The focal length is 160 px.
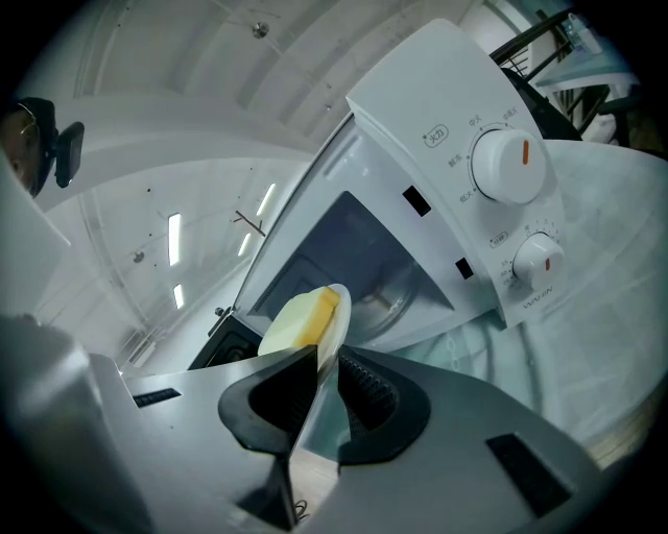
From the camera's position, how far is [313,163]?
105mm

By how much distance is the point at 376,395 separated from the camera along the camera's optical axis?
6.5cm

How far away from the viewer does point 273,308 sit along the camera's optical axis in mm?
331

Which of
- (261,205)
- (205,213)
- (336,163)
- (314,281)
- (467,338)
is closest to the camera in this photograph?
(336,163)

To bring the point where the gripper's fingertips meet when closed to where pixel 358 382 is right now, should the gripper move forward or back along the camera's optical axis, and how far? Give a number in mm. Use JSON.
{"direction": "back", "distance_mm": 28}

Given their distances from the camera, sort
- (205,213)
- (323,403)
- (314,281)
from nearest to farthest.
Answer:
(323,403), (314,281), (205,213)

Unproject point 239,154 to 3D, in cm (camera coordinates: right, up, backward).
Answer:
(-98.2, 118.4, -131.7)

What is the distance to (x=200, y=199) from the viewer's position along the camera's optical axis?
263.9 centimetres

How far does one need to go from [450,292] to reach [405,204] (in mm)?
104

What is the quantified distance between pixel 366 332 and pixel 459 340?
137 mm

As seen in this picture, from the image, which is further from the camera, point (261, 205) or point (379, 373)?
point (261, 205)

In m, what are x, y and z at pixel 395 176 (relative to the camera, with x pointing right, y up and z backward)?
(0.044, 0.064, -0.098)

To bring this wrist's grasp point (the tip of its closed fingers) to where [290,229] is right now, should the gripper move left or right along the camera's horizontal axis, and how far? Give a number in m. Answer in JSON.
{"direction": "left", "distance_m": 0.033}

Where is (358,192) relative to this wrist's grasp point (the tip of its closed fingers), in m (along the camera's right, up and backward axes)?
(0.026, 0.109, -0.005)

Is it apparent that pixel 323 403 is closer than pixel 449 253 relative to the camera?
No

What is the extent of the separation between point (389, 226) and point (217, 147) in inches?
68.57

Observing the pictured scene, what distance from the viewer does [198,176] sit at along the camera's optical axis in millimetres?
2228

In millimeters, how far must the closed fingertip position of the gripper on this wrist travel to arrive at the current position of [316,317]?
28

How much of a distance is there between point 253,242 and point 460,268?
6.176 meters

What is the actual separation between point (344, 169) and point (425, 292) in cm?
19.2

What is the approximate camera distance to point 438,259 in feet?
0.407

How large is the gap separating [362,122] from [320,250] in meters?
0.393

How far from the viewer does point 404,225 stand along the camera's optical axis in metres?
0.117

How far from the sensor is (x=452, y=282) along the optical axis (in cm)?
13.2

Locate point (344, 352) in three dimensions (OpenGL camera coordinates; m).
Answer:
(0.008, -0.054, -0.093)

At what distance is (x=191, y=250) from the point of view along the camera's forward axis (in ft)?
10.526
